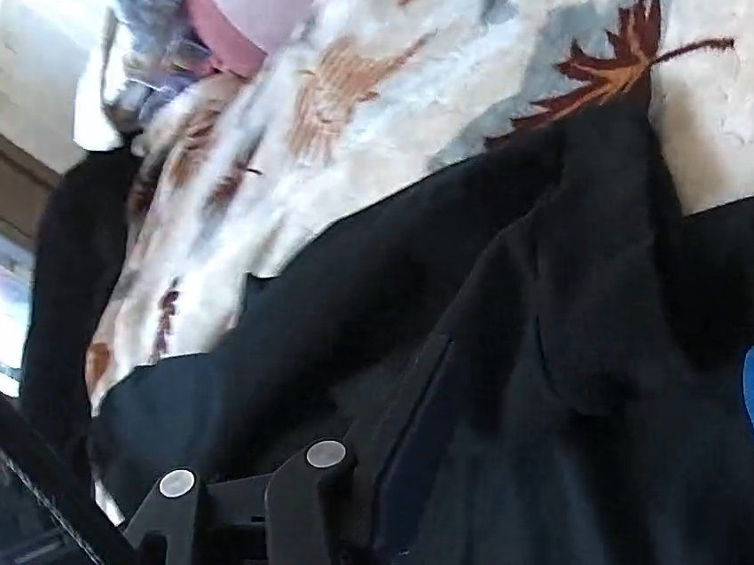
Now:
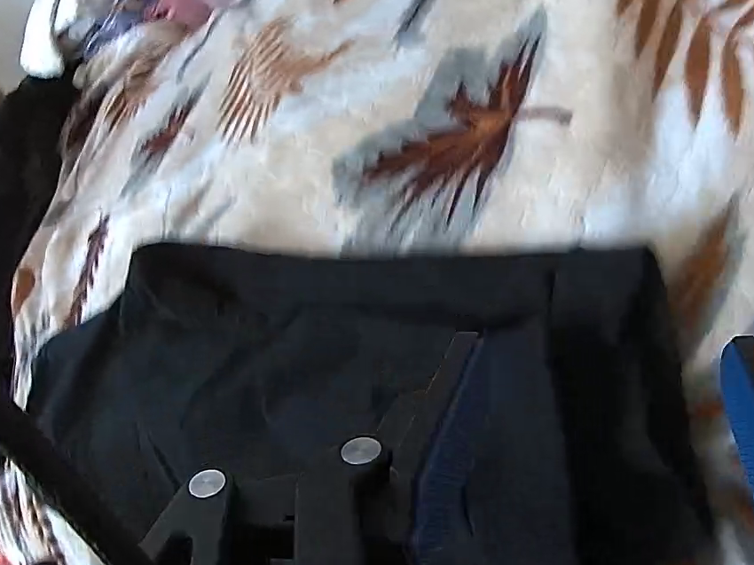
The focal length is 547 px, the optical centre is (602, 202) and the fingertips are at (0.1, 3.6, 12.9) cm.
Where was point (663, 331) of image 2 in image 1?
out of view
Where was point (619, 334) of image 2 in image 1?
out of view
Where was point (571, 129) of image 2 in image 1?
[738, 53]
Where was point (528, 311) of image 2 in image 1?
[748, 273]
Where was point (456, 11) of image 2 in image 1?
out of view
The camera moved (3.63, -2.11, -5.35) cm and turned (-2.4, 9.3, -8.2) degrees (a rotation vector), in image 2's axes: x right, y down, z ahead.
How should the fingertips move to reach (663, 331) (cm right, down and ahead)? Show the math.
In image 1: out of view, so can't triangulate
Depth ≈ 17.1 cm
Right of the camera = (x - centre x) × depth / focal length = (663 - 602) × 17.1 / 547 = 1.9 cm
Down from the camera = (y - centre y) × depth / focal length = (331 - 202) × 17.1 / 547 = 4.0 cm
From the fingertips = (right, down, depth) - fingertips = (1.9, 4.0, 17.1) - (0.1, 3.6, 12.9) = (1.8, 0.4, 4.2) cm
Between the fingers? no
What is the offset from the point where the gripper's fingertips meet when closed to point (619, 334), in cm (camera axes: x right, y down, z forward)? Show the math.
In image 1: out of view, so can't triangulate
Depth ≈ 16.7 cm
Right of the camera = (x - centre x) × depth / focal length = (619 - 602) × 16.7 / 547 = 0.5 cm
Down from the camera = (y - centre y) × depth / focal length = (334 - 202) × 16.7 / 547 = 4.0 cm
From the fingertips = (right, down, depth) - fingertips = (0.5, 4.0, 16.7) - (0.1, 3.6, 12.9) = (0.4, 0.4, 3.8) cm
Between the fingers? no
